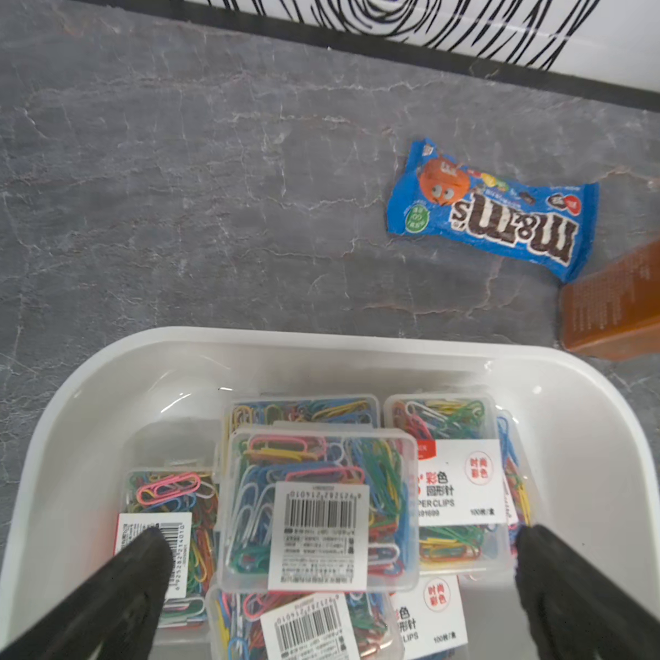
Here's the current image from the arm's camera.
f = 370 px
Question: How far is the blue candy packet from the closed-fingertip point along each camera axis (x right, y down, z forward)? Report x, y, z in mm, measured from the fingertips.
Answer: 115, -113, 129

